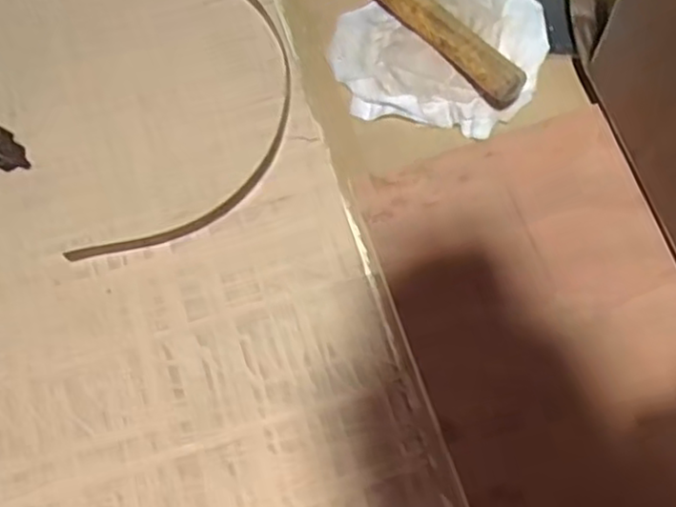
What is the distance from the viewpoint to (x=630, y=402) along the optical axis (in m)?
0.561

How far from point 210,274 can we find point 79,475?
191mm

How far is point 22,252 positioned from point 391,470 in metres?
0.374

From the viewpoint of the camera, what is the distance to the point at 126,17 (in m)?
0.731

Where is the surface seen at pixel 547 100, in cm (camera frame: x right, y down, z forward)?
(19.4, -14.2, 66.7)

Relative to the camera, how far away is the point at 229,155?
67.2 cm

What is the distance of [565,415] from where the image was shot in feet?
1.840

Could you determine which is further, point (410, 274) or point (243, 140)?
point (243, 140)

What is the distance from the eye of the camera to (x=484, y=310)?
58.4 centimetres

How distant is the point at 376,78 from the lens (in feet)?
2.231

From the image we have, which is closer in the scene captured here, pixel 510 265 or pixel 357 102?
pixel 510 265

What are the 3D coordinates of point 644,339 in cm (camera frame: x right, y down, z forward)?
(24.0, 6.7, 56.9)

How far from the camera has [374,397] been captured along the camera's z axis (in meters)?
0.590

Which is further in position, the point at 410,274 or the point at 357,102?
the point at 357,102

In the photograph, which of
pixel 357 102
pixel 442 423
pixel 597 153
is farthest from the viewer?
pixel 357 102

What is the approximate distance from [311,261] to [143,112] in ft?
0.729

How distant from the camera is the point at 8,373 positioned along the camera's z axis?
602mm

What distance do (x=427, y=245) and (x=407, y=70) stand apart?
18.1 centimetres

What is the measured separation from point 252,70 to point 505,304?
33.0cm

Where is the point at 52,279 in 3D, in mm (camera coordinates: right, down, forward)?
(-250, 23, 631)

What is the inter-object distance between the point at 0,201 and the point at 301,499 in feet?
1.249

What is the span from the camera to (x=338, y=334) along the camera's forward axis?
0.611 metres

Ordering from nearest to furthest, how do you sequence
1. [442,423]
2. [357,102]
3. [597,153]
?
1. [442,423]
2. [597,153]
3. [357,102]
